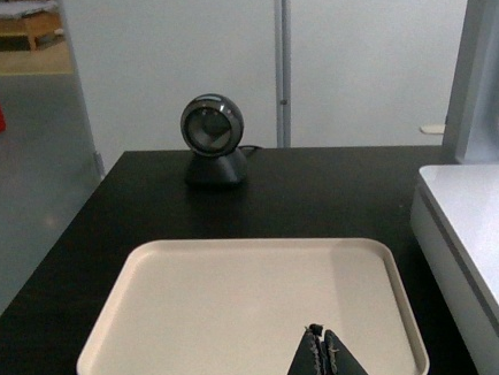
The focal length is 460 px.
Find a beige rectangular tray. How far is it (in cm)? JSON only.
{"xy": [202, 316], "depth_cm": 46.1}
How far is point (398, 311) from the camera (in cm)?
45.6
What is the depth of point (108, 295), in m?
0.494
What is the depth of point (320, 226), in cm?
60.1
